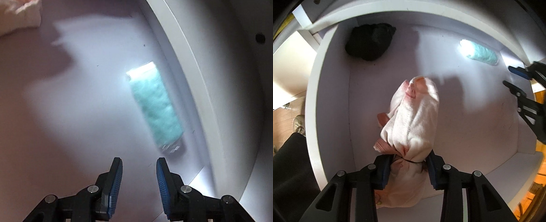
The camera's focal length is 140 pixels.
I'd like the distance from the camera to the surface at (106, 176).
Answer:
Close to 9.1 cm.
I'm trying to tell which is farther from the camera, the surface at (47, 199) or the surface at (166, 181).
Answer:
Probably the surface at (166, 181).
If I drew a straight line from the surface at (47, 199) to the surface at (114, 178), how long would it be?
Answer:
The distance is about 4.8 cm.
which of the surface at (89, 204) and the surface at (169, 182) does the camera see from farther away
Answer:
The surface at (169, 182) is more distant.
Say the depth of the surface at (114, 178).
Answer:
8.8 cm or so.
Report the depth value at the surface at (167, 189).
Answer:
I'd estimate 7.8 cm.
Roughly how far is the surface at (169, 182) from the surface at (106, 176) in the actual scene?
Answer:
roughly 4.3 cm
